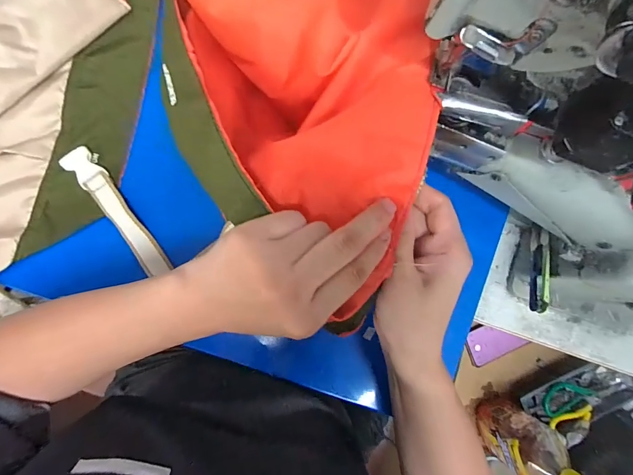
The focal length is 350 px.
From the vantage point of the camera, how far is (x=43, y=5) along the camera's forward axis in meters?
0.39

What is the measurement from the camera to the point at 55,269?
39.8cm

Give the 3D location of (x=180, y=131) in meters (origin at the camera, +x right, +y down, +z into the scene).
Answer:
(-0.101, -0.079, 0.275)

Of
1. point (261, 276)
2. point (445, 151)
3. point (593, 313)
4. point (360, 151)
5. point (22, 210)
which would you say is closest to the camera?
point (261, 276)

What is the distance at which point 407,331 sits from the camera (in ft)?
0.81

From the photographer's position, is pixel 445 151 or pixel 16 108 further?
pixel 16 108

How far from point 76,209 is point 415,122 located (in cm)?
36.3

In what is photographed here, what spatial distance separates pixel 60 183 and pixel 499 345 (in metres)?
0.75

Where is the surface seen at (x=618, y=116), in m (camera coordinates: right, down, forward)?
(0.153, -0.061, 0.175)

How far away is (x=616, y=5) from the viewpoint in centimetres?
12.9

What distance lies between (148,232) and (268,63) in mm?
227

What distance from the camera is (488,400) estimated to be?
693mm

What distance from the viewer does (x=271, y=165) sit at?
259mm

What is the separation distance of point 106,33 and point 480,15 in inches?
16.29

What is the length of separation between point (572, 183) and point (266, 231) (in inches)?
9.88

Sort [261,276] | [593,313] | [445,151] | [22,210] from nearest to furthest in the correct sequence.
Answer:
[261,276] → [445,151] → [22,210] → [593,313]

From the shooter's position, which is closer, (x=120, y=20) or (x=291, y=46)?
(x=291, y=46)

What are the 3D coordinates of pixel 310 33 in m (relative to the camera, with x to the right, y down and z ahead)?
(-0.004, -0.156, 0.281)

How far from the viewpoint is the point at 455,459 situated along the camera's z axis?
29.9 cm

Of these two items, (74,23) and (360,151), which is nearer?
(360,151)

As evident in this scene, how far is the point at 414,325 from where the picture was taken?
0.796ft

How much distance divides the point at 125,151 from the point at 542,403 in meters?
0.82

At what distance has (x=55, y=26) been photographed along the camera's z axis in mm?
393
